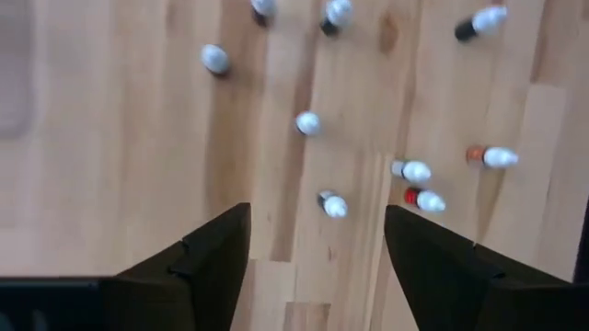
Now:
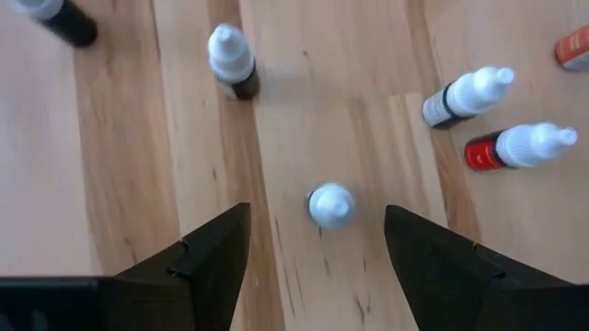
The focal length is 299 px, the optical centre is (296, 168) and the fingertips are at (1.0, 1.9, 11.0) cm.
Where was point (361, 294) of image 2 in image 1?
[332, 247]
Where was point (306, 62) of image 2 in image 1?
[340, 121]
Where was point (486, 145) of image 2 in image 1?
[414, 193]
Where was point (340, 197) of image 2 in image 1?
[342, 205]
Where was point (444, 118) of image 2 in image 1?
[399, 175]
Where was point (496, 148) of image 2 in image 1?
[417, 197]
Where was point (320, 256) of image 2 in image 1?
[318, 224]
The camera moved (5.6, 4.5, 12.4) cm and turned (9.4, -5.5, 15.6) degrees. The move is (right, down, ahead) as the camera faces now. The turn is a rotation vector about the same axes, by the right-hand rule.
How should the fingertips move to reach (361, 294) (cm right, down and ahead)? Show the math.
Same point in image 1: (332, 247)
Lens distortion: small
Corrected for the turn = (332, 247) rotated by (-9.4, 5.5, -15.6) degrees = (393, 286)
Disparity in x = 393 - 361 = 32 px
Pixels from centre = 393 - 296 = 97 px
Depth = (focal length * move right - pixels from centre * move ahead) / disparity = (299 * 5.6 - 97 * 12.4) / 32 = (1674.4 - 1202.8) / 32 = 471.6 / 32 = 14.7 cm
Right of the camera = (x - centre x) * depth / focal length = (361 - 296) * 14.7 / 299 = 3.2 cm
Down from the camera = (y - centre y) * depth / focal length = (294 - 168) * 14.7 / 299 = 6.2 cm
From the fingertips = (right, down, depth) - fingertips = (3.2, 6.2, 14.7) - (1.0, 1.9, 11.0) = (2.2, 4.3, 3.7) cm
Between the fingers? no
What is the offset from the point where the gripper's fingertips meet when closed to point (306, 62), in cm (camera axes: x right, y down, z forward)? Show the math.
Same point in image 1: (340, 121)
Lens distortion: small
Corrected for the turn = (340, 121) rotated by (-9.4, 5.5, -15.6) degrees = (361, 156)
Disparity in y = 156 - 62 = 94 px
Pixels from centre = 156 - 168 = -12 px
Depth = (focal length * move down - pixels from centre * move ahead) / disparity = (299 * 4.5 - (-12) * 12.4) / 94 = (1345.5 - (-148.8)) / 94 = 1494.3 / 94 = 15.9 cm
Right of the camera = (x - centre x) * depth / focal length = (306 - 296) * 15.9 / 299 = 0.5 cm
Down from the camera = (y - centre y) * depth / focal length = (62 - 168) * 15.9 / 299 = -5.6 cm
From the fingertips = (right, down, depth) - fingertips = (0.5, -5.6, 15.9) - (1.0, 1.9, 11.0) = (-0.5, -7.5, 4.9) cm
Between the fingers? no
